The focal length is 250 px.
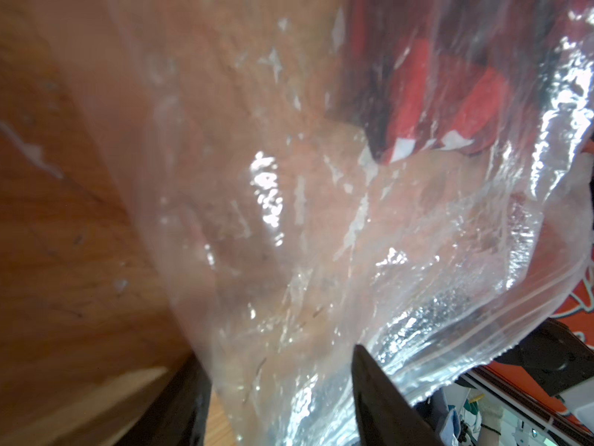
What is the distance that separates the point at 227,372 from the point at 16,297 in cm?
7.0

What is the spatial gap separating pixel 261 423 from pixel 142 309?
83mm

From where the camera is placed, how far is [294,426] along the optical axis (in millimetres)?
131

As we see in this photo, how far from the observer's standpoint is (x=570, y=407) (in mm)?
316

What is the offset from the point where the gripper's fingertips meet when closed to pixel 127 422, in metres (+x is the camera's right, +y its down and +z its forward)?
(-0.048, 0.013, -0.018)

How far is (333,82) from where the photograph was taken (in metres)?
0.073

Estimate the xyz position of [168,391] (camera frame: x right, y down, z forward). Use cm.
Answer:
(-3.7, 4.5, 7.0)

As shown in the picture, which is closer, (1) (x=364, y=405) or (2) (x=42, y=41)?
(2) (x=42, y=41)

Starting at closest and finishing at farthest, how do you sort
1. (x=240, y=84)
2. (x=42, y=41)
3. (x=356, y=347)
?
(x=42, y=41)
(x=240, y=84)
(x=356, y=347)

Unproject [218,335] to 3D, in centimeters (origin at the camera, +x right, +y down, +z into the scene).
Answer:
(-2.9, 3.8, 9.0)

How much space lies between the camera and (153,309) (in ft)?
0.237

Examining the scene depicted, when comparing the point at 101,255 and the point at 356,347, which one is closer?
the point at 101,255

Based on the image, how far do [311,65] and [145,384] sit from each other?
0.105 metres

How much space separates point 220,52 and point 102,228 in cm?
4.8

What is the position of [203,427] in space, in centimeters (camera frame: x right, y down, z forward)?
(-3.2, 6.5, 8.4)

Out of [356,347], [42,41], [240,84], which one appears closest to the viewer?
[42,41]

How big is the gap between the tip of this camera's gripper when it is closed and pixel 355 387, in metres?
0.031

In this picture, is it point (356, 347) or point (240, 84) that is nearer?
point (240, 84)

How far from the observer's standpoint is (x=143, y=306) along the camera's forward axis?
7.0 cm

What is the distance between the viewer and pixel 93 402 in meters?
0.068

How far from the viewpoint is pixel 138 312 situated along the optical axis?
69mm

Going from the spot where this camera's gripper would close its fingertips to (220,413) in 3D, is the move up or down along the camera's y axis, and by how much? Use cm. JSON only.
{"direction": "down", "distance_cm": 2.6}

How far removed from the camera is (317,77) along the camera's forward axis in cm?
7.0

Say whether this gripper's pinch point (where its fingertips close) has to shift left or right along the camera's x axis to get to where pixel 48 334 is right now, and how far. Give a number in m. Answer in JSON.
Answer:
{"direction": "left", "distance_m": 0.052}

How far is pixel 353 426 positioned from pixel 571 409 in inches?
15.61

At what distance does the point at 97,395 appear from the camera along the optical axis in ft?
0.225
